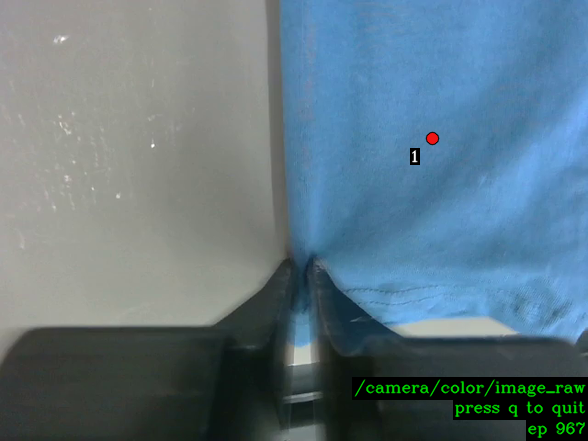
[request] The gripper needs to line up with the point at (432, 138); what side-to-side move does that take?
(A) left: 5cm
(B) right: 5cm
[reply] B
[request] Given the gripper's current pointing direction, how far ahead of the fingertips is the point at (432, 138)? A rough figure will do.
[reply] 3cm.
